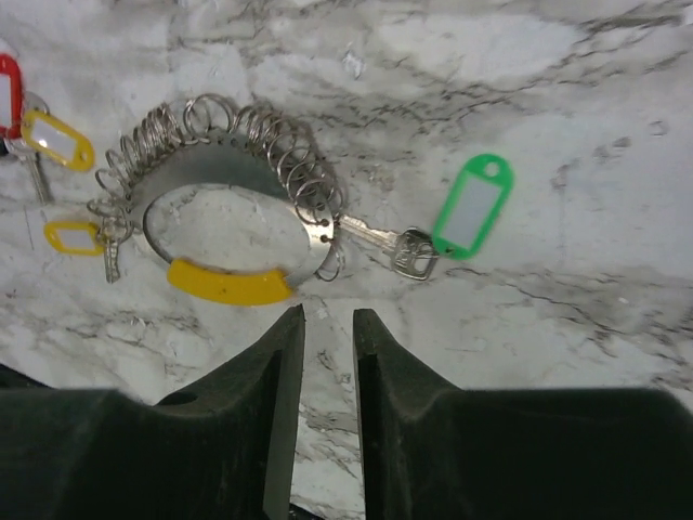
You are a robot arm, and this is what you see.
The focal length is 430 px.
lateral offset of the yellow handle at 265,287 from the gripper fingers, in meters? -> Left: 0.037 m.
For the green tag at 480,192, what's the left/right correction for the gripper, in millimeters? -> Right: 64 mm.
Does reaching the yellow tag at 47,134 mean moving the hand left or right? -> Left.
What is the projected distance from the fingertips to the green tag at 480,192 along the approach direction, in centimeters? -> Approx. 5.7 cm.
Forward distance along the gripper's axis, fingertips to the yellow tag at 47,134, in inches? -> Approx. 5.5 in.
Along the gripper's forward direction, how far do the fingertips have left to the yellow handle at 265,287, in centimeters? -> Approx. 5.6 cm.
